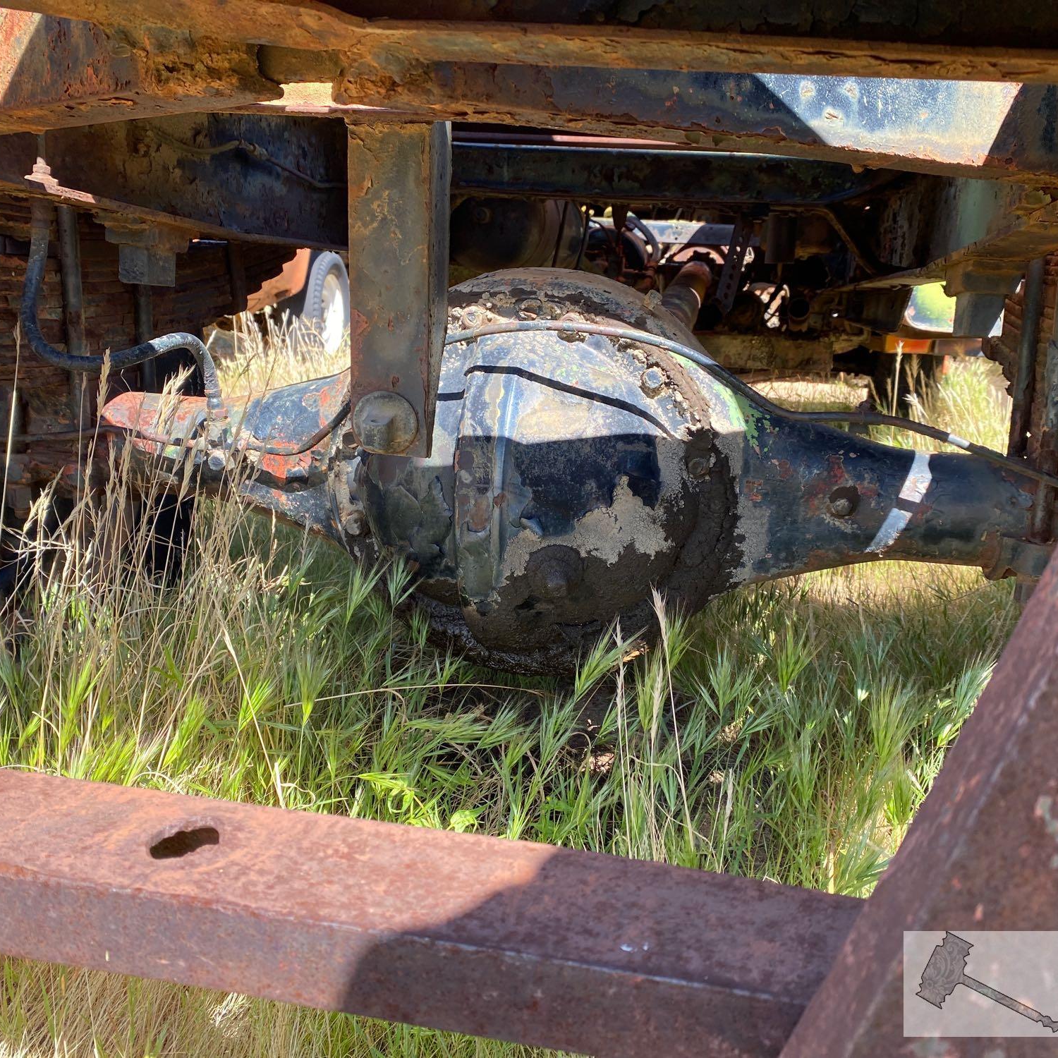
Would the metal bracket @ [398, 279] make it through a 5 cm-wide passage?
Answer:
Nope.
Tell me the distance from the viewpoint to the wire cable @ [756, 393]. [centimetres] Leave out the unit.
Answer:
165
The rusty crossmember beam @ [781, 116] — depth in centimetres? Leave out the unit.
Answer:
137
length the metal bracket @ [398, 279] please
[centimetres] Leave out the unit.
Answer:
27
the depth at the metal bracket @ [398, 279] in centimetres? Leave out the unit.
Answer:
130
